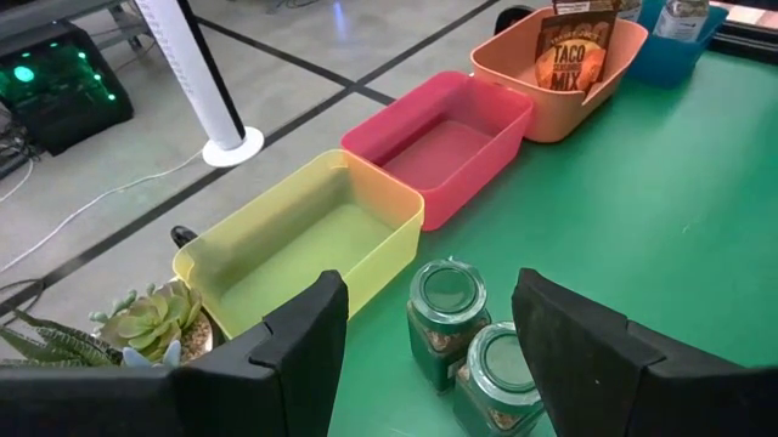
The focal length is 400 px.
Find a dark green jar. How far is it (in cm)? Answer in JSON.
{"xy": [446, 304], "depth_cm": 22.8}
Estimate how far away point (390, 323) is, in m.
0.336
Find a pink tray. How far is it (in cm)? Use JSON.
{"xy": [441, 138], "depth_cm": 49.5}
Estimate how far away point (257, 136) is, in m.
2.006
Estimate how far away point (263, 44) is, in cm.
277.7
